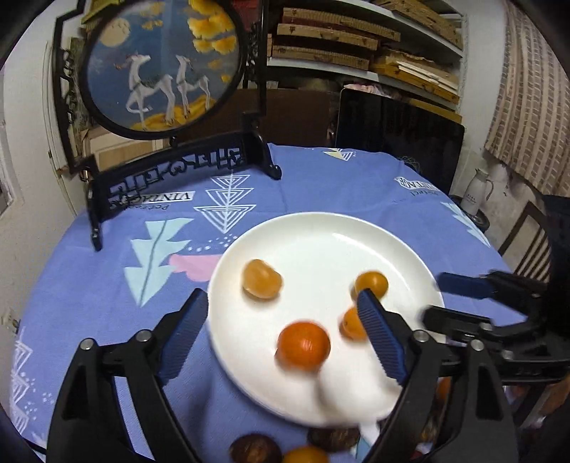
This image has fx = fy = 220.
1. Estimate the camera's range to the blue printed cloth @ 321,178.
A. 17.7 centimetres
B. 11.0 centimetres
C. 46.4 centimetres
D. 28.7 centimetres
C. 46.4 centimetres
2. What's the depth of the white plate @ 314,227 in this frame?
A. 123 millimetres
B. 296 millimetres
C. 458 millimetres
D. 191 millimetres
B. 296 millimetres
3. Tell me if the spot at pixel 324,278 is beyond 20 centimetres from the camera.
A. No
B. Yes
B. Yes
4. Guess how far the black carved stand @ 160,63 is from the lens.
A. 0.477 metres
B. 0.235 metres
B. 0.235 metres
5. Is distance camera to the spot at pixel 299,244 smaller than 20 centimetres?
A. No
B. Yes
A. No
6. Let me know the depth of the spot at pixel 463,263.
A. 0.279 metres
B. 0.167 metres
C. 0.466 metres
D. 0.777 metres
A. 0.279 metres
